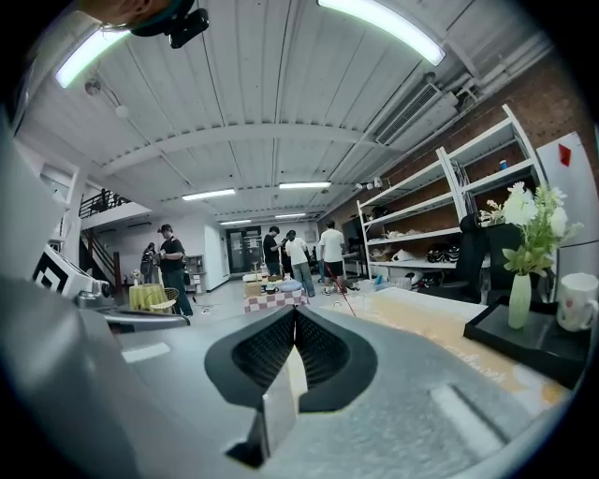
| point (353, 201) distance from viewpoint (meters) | 4.18 |
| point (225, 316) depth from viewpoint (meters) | 2.32 |
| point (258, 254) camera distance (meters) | 5.60 |
